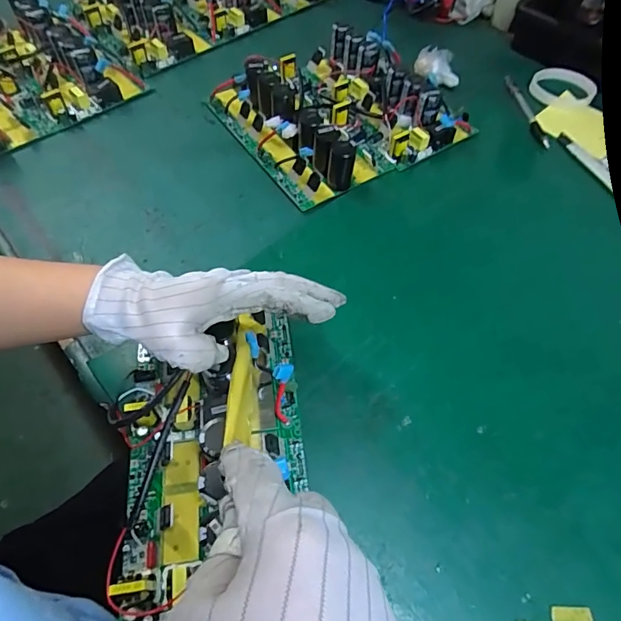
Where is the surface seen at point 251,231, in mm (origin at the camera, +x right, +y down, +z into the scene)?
(-65, -88, 492)

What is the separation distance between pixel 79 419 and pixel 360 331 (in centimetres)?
97.8

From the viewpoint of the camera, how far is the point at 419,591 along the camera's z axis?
1.065ft

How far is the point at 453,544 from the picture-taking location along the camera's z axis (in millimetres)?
339

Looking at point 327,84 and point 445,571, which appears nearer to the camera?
point 445,571

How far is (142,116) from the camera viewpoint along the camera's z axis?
1.965 ft

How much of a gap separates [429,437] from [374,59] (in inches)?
19.98

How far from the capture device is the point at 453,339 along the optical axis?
0.437 m

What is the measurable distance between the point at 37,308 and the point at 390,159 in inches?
16.81

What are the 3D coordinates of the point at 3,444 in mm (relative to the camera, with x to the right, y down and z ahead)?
(-728, 318, 1057)

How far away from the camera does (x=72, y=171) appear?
0.534m

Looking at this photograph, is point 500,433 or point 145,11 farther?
point 145,11

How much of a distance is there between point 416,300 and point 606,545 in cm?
25.4

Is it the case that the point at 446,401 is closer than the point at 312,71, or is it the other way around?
the point at 446,401

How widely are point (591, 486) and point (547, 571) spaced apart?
80 millimetres

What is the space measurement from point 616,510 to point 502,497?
90 millimetres

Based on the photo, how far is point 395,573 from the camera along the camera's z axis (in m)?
0.331

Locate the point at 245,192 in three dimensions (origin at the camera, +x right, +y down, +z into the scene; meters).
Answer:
(-0.077, -0.140, 0.530)

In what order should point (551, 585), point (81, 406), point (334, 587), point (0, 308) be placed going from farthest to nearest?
point (81, 406) > point (551, 585) > point (0, 308) > point (334, 587)

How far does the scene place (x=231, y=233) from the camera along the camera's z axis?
490 mm

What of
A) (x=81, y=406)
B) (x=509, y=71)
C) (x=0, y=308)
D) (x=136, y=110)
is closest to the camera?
(x=0, y=308)

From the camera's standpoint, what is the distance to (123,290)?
0.316 m

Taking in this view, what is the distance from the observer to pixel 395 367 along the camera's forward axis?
414 mm
